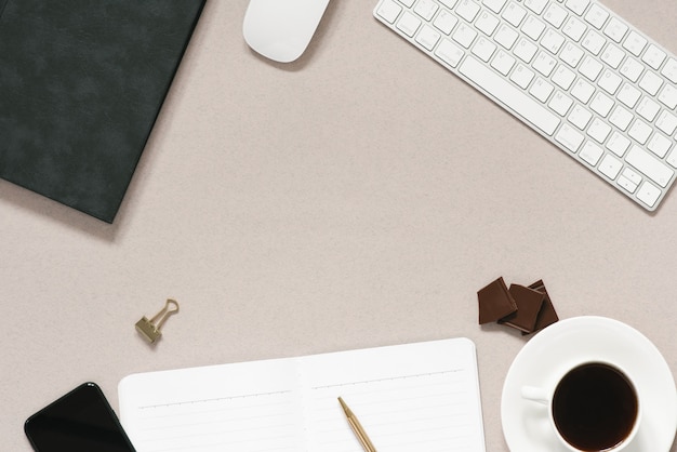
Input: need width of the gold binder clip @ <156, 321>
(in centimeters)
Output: It's about 1.9 cm across.
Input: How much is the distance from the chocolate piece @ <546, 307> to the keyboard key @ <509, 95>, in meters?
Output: It comes to 0.172 m.
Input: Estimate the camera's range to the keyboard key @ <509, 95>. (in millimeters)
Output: About 1074 mm from the camera.
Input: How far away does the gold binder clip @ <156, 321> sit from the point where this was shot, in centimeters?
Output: Close to 108.4 cm.
